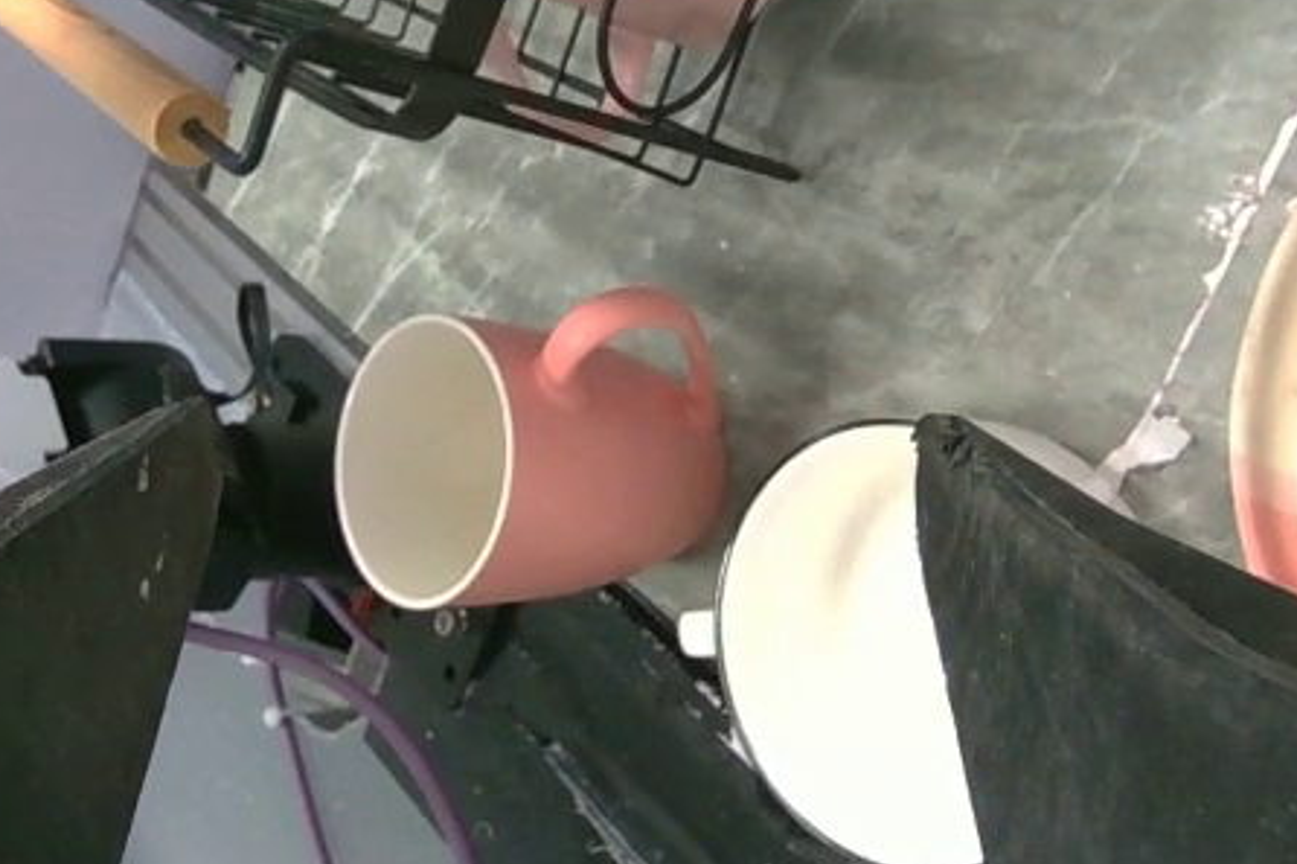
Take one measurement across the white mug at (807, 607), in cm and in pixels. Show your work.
True size ≈ 9.4 cm
Edge pixels: (784, 464), (848, 855)
Apparent size = sqrt((848 - 784)^2 + (855 - 464)^2) = 396 px
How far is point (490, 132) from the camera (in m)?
0.519
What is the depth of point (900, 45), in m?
0.381
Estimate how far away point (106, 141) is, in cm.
71.5
